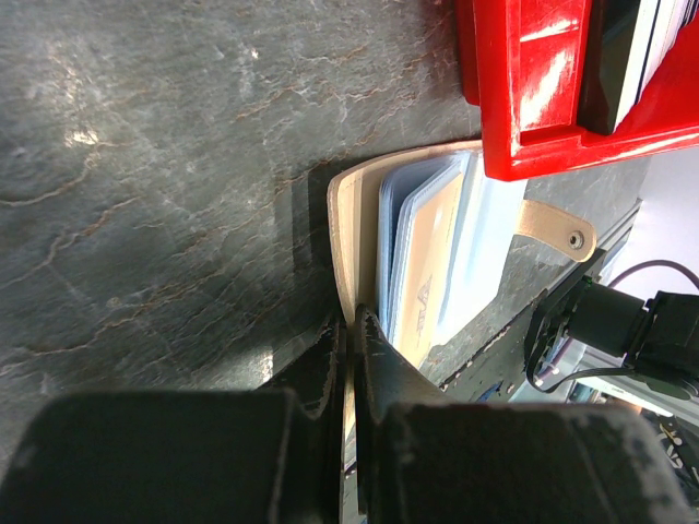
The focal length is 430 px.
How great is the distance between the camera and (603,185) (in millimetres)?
404

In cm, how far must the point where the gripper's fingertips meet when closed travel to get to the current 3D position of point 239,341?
4.2

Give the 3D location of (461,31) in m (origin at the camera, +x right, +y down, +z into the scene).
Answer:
(0.036, -0.078, 0.143)

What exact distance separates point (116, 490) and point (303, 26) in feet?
0.325

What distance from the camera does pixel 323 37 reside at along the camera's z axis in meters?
0.104

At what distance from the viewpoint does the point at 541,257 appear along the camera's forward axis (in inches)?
12.98

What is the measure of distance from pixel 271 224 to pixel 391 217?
0.039m

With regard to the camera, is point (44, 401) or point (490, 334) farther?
point (490, 334)

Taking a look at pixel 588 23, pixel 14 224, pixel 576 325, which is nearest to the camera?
pixel 14 224

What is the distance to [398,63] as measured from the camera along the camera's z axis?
0.418ft

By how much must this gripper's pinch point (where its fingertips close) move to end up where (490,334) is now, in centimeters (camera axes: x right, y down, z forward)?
(9.8, 3.1, 15.6)

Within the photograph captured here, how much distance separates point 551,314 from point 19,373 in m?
0.389

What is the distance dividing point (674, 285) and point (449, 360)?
0.582 metres

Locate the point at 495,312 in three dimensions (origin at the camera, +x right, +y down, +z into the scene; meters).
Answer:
(0.095, 0.034, 0.293)

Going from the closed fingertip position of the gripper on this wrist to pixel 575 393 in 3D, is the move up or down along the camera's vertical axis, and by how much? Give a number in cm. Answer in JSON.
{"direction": "down", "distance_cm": 25.0}

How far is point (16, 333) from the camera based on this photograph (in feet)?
0.255

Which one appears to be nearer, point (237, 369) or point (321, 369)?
point (321, 369)

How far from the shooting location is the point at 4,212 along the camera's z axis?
2.75 inches

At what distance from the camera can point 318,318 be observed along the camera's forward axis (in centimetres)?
14.5

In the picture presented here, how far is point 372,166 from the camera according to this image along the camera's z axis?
13.0cm

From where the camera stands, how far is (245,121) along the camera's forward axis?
0.318ft

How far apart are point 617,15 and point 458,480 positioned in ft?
0.404

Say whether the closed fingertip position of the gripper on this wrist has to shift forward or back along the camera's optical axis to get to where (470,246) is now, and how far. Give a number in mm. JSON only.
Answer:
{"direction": "forward", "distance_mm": 49}

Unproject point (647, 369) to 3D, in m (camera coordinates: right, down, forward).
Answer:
(0.257, 0.094, 0.374)

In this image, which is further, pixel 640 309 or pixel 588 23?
pixel 640 309

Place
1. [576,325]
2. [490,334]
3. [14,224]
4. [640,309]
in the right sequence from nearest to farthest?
[14,224]
[490,334]
[640,309]
[576,325]

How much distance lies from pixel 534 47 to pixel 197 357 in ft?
0.396
